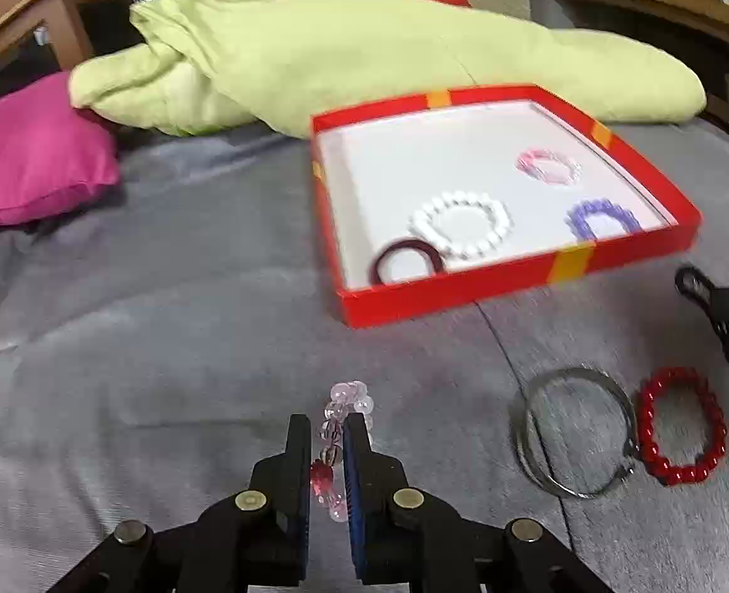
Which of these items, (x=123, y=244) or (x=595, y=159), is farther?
(x=123, y=244)

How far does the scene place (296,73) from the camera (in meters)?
0.346

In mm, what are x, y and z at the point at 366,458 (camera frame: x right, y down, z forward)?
(1, 38, 86)

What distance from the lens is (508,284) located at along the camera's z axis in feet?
0.678

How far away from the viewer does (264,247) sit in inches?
10.76

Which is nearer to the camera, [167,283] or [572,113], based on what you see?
[167,283]

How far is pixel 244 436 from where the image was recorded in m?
0.167

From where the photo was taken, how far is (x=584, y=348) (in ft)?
0.582

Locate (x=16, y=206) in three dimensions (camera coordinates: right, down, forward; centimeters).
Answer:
(-41.2, -12.1, 31.7)

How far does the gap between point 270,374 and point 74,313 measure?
0.205 m

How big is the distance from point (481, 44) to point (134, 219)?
43.7 cm

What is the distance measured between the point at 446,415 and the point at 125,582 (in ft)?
0.478

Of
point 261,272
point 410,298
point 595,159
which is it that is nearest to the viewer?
point 410,298

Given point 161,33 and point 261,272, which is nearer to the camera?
point 261,272

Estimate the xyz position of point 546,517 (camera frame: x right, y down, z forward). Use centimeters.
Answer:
(7.6, 8.6, 12.5)

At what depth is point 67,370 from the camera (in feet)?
0.698

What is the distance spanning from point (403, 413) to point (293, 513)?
107 millimetres

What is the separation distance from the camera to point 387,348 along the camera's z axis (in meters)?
0.198

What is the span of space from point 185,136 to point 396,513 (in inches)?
18.57

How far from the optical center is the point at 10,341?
0.255 meters

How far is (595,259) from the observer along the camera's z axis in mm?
203

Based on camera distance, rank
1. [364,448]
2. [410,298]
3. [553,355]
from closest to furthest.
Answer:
[364,448] → [553,355] → [410,298]

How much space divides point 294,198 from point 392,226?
10.1cm
